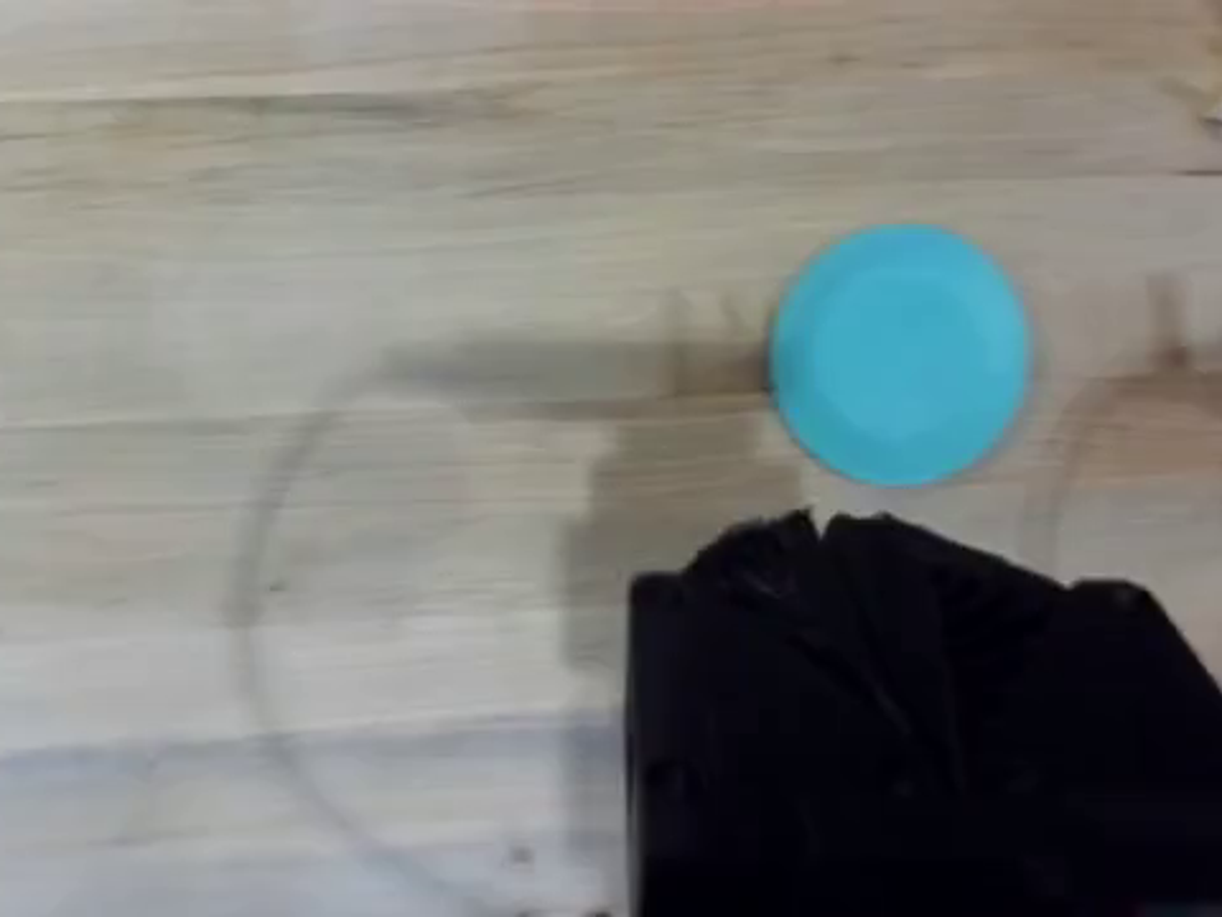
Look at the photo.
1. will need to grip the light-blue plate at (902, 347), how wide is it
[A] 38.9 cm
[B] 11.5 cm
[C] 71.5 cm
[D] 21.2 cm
B
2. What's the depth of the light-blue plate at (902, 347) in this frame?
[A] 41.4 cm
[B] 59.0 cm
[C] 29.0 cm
A
